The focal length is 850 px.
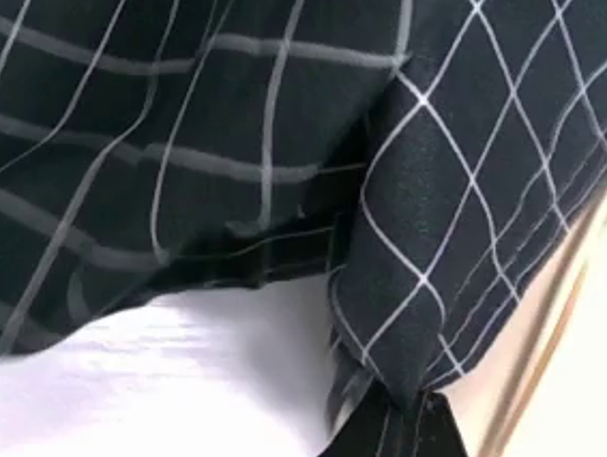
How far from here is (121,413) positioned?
8.51 inches

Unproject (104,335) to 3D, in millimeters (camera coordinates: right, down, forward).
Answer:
(-46, 26, 206)

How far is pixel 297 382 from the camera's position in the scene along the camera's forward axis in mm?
241

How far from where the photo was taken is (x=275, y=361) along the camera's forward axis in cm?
23.4

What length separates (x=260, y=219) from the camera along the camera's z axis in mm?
155

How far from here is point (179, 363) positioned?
0.22 metres

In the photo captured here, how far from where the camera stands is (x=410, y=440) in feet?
0.36

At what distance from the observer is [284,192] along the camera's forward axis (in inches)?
5.98

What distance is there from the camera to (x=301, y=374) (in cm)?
24.1

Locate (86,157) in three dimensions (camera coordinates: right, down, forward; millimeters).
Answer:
(-45, -14, 187)

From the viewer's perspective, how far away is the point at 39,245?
187mm
